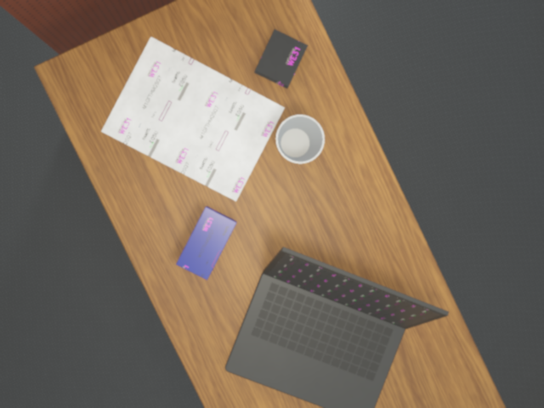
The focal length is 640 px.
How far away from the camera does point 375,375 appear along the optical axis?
1.292m

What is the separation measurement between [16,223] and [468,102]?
157.4 centimetres

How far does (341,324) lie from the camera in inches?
50.61

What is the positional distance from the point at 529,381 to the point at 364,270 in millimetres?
1277

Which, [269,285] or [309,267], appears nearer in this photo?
[309,267]

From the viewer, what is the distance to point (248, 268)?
1.284m

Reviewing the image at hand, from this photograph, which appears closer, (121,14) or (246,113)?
(246,113)

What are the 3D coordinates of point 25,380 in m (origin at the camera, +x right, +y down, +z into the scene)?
(-0.813, 0.583, 2.127)

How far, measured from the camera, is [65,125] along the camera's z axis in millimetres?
1256

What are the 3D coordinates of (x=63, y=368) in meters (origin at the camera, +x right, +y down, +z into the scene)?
(-0.692, 0.545, 2.135)

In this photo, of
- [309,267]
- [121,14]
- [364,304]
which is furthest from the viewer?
[121,14]

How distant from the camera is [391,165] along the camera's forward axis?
2199 mm

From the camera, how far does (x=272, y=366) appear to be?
1.278m

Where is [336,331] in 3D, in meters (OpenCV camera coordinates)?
(0.128, 0.255, 1.285)

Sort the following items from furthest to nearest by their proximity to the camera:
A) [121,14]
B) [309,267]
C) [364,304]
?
[121,14] > [364,304] > [309,267]

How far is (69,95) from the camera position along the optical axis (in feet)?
4.119

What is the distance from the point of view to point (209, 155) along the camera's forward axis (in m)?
1.275

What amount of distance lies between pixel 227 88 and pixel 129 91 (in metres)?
0.191

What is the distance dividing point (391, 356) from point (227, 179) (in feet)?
1.587

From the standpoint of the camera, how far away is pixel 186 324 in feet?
4.192

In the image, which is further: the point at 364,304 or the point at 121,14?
the point at 121,14

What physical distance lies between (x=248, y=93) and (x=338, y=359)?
560 millimetres

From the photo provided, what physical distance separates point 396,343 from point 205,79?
65.1 cm
